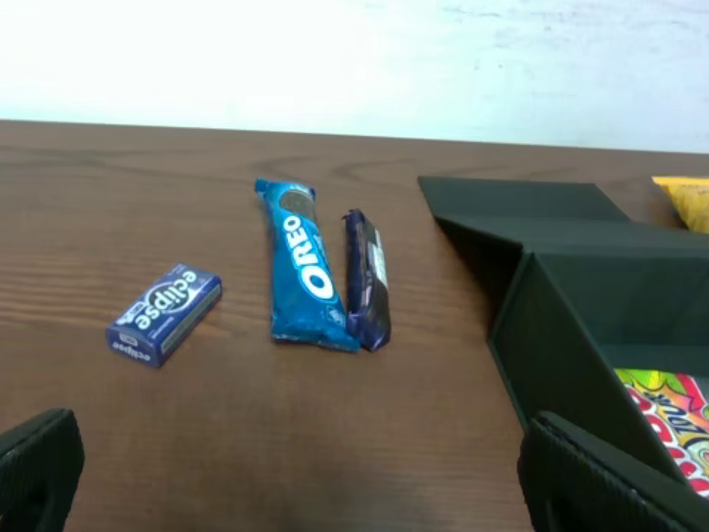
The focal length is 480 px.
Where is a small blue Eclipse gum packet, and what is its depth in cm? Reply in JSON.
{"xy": [154, 325], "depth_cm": 29.7}
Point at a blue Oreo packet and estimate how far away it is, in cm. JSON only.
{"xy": [309, 316], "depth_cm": 30.0}
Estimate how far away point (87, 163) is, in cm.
51.1
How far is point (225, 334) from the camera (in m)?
0.326
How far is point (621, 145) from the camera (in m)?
0.643
